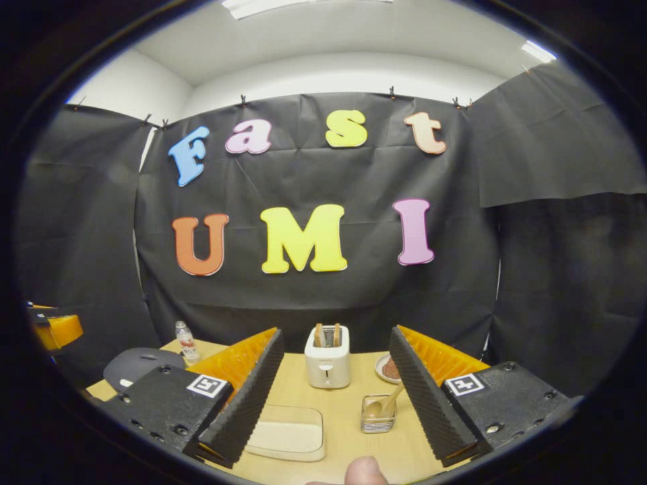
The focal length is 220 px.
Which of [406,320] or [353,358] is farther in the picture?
[406,320]

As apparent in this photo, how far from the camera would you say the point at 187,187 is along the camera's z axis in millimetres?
888

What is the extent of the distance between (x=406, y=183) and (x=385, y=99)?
637 millimetres

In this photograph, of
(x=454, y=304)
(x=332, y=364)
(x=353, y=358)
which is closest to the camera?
(x=332, y=364)

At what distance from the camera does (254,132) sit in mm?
922

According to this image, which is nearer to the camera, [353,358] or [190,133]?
[353,358]

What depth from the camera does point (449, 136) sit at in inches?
35.88

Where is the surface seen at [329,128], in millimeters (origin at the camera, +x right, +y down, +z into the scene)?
(25, -645, 949)

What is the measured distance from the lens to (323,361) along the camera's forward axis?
49.9 centimetres

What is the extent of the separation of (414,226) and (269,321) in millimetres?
786

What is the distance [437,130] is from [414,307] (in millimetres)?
1066

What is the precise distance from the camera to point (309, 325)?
0.86 meters

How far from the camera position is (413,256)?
870 mm

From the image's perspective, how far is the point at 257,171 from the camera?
2.985ft

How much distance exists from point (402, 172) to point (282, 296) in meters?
0.83

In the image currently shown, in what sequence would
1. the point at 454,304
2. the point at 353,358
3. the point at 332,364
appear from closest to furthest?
the point at 332,364
the point at 353,358
the point at 454,304

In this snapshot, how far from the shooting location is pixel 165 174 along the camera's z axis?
0.84m

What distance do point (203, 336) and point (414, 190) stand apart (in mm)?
1285

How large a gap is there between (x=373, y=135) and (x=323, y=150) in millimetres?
273

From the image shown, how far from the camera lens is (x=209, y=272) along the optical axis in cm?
88.0

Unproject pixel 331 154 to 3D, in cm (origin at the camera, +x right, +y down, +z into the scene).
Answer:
(3.5, -46.3, 93.3)

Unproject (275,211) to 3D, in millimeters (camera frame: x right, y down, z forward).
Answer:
(-210, -155, 920)

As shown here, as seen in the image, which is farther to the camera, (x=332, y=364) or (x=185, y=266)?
(x=185, y=266)
